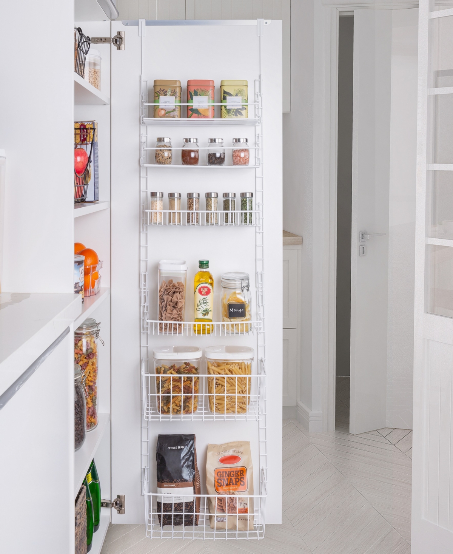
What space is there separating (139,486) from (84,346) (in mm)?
622

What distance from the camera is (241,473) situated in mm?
1921

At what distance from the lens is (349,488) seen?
7.61ft

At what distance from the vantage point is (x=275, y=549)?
1.87 meters

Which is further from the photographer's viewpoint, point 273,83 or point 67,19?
point 273,83

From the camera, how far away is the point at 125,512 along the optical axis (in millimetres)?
1977

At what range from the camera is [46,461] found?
1047 mm

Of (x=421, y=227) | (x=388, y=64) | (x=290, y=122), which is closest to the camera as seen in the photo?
(x=421, y=227)

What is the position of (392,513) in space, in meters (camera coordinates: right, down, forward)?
(0.67, 0.95, 2.12)

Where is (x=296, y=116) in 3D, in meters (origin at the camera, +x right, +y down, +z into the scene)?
(0.40, -0.92, 3.03)

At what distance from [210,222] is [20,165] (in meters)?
0.69

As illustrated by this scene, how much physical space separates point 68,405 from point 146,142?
100 cm

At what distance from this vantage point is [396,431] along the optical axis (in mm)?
2877

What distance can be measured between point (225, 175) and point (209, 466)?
1.06 metres

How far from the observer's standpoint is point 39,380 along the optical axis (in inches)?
38.6

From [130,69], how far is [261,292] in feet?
2.99

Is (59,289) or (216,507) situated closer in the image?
(59,289)

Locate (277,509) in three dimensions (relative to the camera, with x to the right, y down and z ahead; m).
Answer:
(0.19, 0.88, 1.99)

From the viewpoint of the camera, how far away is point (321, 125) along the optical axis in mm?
2773

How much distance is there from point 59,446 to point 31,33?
0.98 m

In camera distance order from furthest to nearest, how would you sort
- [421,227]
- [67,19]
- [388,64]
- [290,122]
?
1. [290,122]
2. [388,64]
3. [421,227]
4. [67,19]

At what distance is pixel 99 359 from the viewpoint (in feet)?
6.39

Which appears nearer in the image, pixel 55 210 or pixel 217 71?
pixel 55 210
